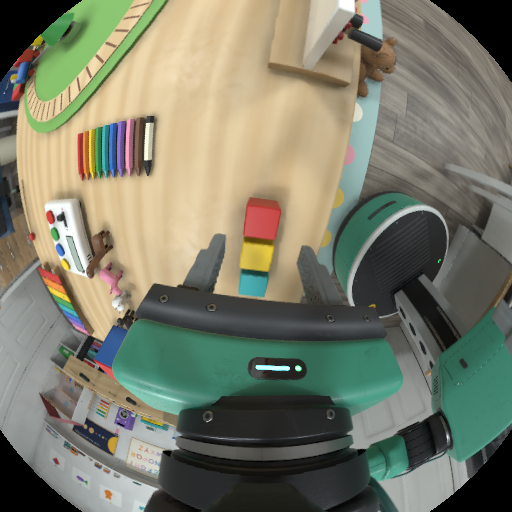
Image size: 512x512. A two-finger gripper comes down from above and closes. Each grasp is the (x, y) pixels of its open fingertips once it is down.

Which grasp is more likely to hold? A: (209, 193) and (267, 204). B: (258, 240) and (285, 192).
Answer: B

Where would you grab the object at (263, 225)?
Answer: [[237, 211], [285, 218]]

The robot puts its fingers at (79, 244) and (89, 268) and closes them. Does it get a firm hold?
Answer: No

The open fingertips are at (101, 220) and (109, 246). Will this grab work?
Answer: No

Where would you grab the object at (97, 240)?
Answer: [[87, 256], [103, 261]]

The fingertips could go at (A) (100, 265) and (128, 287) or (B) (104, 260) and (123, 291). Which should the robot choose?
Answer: A

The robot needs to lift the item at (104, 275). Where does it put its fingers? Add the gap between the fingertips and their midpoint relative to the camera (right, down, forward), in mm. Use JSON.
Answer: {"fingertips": [[99, 265], [130, 288]], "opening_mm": 83, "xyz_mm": [-277, 41, 289]}

